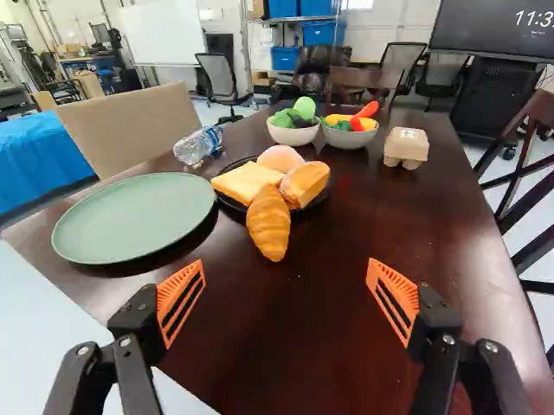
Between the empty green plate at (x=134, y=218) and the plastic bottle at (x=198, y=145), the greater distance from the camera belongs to the plastic bottle.
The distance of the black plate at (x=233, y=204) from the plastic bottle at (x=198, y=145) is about ten inches.
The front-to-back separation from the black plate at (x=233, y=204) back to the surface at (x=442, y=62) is eighty-one inches.
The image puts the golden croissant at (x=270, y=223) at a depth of twelve inches.
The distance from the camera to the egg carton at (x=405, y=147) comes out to nineteen inches.
